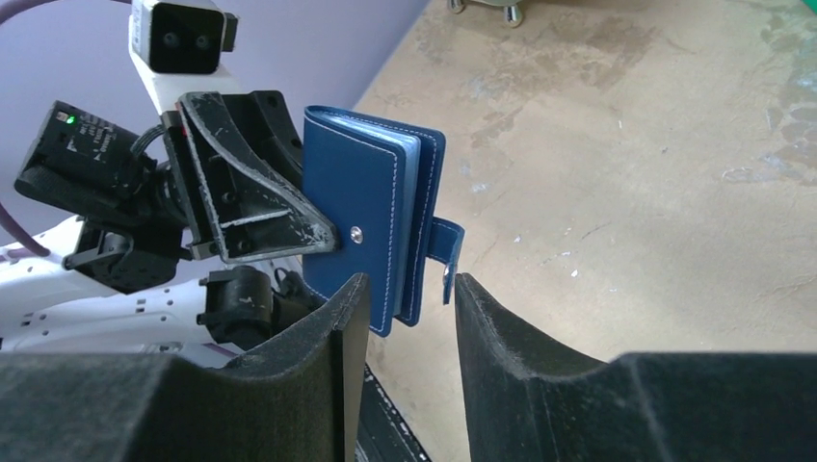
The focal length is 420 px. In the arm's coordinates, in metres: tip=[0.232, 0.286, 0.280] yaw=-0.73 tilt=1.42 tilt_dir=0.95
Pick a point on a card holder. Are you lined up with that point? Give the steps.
Card holder: at (373, 158)
Going straight down, the gripper lands at: (612, 379)
Error right in the image ≈ -0.017 m
Error up in the image ≈ 0.059 m
Image right, in the arm's axes = (cos(yaw), sin(yaw)) = (cos(-0.73), sin(-0.73)) = (0.745, -0.667)
Image up, in the arm's axes = (-sin(yaw), cos(yaw)) = (0.667, 0.745)
Move = error right * image right + error up * image up = -0.017 * (0.745, -0.667) + 0.059 * (0.667, 0.745) = (0.027, 0.055) m
New position = tip + move = (0.232, 0.286) + (0.027, 0.055) = (0.259, 0.341) m
Length of the move = sqrt(0.027^2 + 0.055^2) = 0.061 m
Lined up (within 0.02 m)? 0.061 >= 0.02, so no
